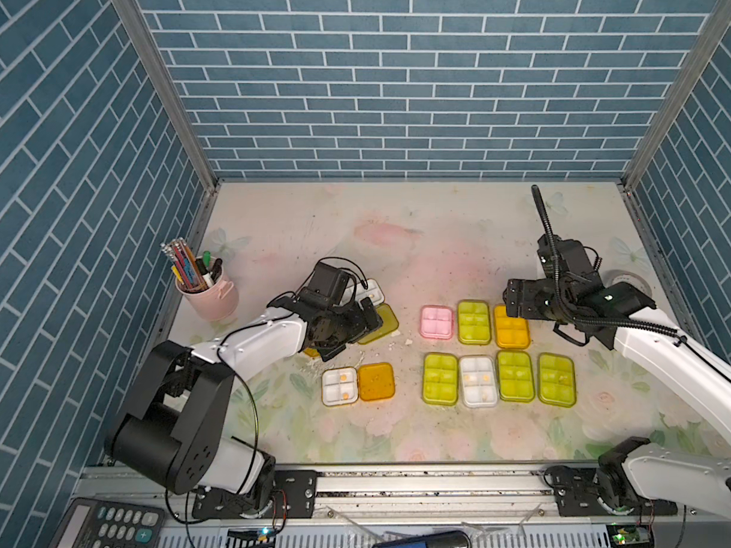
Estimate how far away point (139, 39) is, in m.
0.92
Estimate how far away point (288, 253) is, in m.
1.09
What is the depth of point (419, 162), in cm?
122.8
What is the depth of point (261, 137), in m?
1.16
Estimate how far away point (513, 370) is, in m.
0.89
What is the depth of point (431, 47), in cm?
96.7
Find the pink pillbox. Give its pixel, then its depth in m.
(435, 323), 0.949 m
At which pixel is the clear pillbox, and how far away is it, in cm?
(477, 374), 88.0 cm
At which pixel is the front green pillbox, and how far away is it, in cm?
(440, 369), 88.2 cm
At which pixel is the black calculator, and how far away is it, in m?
(89, 524), 0.702 m
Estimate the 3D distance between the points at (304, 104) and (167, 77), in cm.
30.8
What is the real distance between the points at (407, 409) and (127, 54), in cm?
91.4
